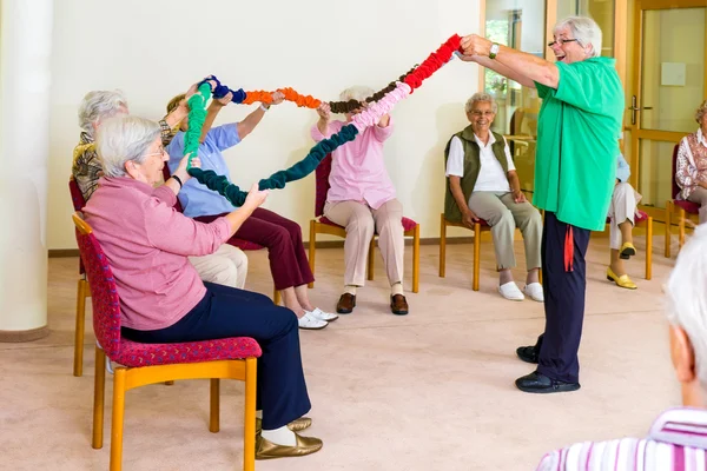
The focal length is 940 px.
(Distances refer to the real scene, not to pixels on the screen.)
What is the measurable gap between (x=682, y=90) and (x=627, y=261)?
199 cm

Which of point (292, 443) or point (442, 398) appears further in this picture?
point (442, 398)

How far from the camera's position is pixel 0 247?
4551 millimetres

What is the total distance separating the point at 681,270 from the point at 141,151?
2295 mm

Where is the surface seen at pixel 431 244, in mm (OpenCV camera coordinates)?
(631, 71, 7605)

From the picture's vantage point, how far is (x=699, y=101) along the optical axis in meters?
7.96

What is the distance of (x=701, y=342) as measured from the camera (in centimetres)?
111

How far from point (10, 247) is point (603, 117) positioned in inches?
111

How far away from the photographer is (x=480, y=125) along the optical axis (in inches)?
248

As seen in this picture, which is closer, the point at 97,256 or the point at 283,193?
the point at 97,256

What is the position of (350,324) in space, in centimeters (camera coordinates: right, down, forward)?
(-2, 49, 520)

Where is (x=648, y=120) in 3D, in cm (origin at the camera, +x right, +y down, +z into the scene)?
(255, -99, 817)

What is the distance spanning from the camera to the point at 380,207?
5.75 metres

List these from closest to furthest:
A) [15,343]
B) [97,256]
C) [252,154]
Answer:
[97,256] → [15,343] → [252,154]

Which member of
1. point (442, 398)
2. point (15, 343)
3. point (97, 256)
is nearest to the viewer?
point (97, 256)

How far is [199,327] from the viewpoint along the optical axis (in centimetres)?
309

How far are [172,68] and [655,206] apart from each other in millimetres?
4350

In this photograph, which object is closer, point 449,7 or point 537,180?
point 537,180

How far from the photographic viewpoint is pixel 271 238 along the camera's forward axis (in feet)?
16.2

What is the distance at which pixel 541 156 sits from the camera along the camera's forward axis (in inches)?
161

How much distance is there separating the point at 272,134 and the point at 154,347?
13.8 ft

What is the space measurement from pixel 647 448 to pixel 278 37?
20.3ft

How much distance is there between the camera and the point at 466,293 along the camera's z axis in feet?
19.6
